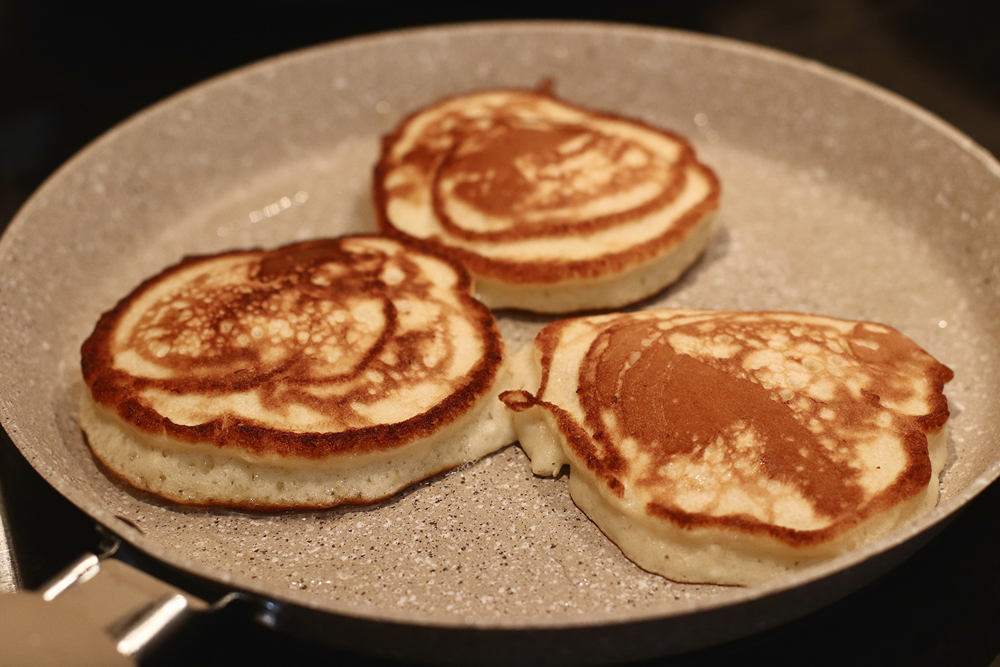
Guess how far the pancake @ (733, 434) is from the lens. A rough figure will do. Close to 296 millimeters.
Could you estimate how far pixel (331, 255) is from the camera? A rough figure will do. Maybe 356 millimeters.
Which one is more in the foreground, pixel (885, 246) or pixel (257, 370)? Should be pixel (257, 370).
What's the depth to pixel (599, 367)? A rough figure will do. 319 millimeters or so.
What's the straight distance from the pancake @ (733, 434) over to pixel (257, 370)? A rough figure will do. Around 115 millimeters.
I'd like to know the distance between pixel (885, 246) and pixel (331, 255). A rough figure will do. That's roughly 168 millimeters.
